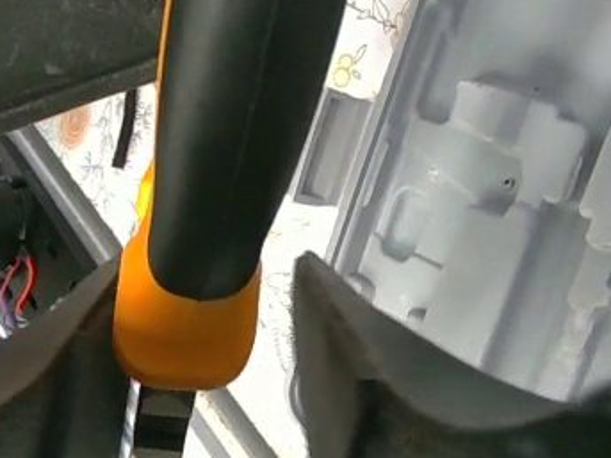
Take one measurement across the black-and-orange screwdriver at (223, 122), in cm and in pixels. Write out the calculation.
Actual size: about 1.6 cm
Edge pixels: (159, 109), (304, 140)
Size in the image = sqrt((304 - 159)^2 + (140 - 109)^2) = 148 px
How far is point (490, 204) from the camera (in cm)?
21.7
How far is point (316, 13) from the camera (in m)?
0.07
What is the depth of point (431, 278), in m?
0.23
